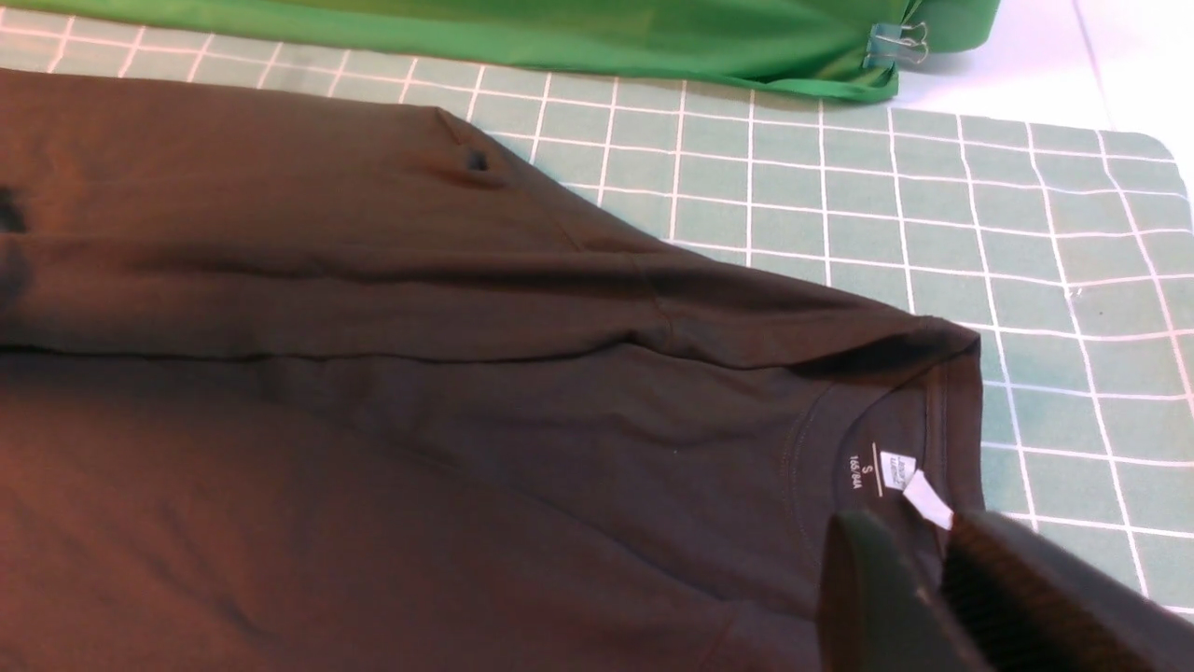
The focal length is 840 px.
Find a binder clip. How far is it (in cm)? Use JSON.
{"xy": [897, 45], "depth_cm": 58.4}
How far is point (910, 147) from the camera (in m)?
0.584
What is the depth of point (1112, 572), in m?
0.418
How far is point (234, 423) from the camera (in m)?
0.437
